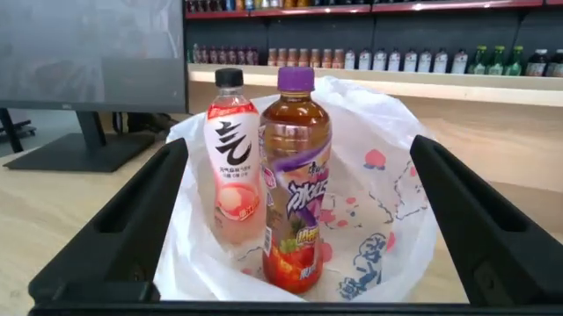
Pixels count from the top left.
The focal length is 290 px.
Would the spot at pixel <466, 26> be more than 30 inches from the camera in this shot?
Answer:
Yes
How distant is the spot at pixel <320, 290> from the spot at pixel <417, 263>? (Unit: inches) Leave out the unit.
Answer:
4.0
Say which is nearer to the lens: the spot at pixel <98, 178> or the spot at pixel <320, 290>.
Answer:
spot at pixel <320, 290>
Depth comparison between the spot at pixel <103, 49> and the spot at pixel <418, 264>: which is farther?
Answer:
spot at pixel <103, 49>
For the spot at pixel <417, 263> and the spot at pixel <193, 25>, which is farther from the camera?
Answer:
spot at pixel <193, 25>
